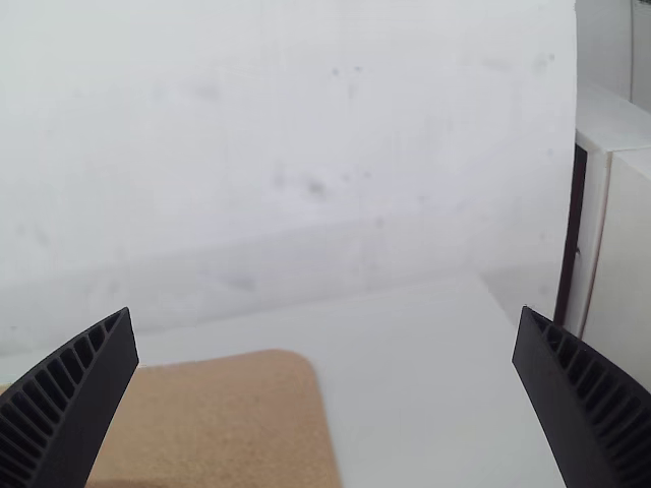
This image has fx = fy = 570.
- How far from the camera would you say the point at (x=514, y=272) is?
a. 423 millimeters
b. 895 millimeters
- b
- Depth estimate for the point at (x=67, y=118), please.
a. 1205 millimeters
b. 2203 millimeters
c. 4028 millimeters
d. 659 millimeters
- d
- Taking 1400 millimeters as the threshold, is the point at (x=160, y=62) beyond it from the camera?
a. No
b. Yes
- a
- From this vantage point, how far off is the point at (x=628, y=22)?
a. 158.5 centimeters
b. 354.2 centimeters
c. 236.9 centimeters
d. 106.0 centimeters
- a
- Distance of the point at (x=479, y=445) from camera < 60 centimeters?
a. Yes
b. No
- a
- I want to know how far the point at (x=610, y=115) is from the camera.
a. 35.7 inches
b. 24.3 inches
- a
